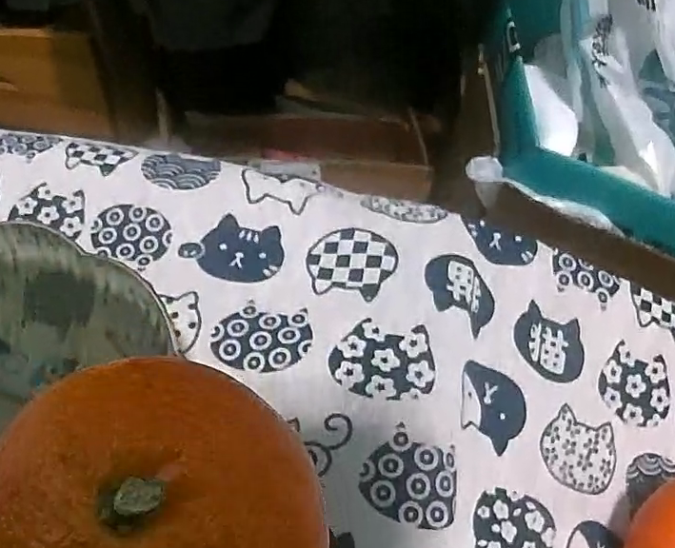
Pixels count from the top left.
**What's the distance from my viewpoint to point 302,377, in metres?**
0.223 metres.

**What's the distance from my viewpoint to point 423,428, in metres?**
0.208 metres.

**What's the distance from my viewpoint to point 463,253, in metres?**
0.260 metres.

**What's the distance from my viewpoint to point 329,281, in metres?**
0.255 metres.

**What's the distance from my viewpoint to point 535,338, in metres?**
0.254 metres.

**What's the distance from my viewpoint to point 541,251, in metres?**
0.272 metres.

